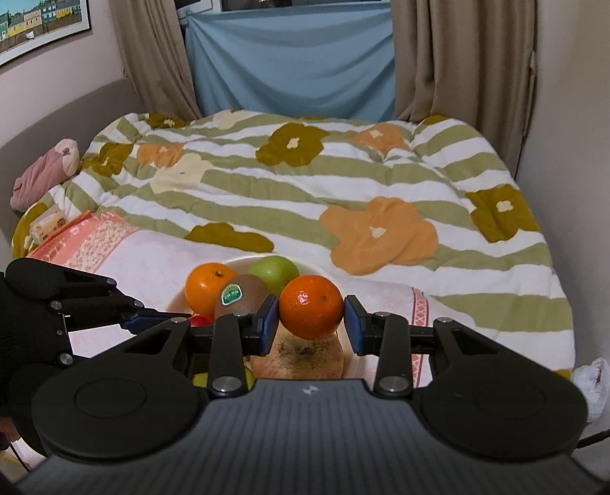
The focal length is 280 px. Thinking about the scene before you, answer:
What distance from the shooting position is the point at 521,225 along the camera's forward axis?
1.804 feet

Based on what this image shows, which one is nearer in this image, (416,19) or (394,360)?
(394,360)

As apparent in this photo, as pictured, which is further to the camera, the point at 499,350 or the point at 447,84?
the point at 447,84

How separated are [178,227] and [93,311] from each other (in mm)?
654

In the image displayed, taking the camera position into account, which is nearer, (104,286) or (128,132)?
(104,286)

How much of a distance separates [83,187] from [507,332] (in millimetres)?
1375

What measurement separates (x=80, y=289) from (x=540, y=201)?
4.213 ft

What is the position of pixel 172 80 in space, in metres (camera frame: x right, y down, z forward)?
(-0.761, -0.860, 1.289)

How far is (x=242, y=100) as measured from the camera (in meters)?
1.471

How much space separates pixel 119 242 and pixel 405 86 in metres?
1.156

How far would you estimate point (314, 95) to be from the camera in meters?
1.356

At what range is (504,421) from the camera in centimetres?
3.4

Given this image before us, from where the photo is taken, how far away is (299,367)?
7.11 inches

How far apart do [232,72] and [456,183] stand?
129.9 centimetres

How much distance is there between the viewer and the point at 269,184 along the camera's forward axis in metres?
0.812

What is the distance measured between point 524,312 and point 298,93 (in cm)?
138.5

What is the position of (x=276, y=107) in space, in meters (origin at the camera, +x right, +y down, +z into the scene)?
(-0.178, -0.693, 1.448)

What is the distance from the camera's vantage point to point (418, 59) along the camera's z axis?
86.9cm

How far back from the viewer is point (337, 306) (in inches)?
5.48

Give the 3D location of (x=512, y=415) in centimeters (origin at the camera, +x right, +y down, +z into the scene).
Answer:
(3.9, 3.5, 3.5)

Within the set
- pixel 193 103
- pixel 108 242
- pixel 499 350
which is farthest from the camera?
pixel 193 103

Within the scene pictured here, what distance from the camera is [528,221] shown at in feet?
1.821

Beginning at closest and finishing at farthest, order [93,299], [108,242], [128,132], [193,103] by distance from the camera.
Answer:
[93,299] < [108,242] < [128,132] < [193,103]
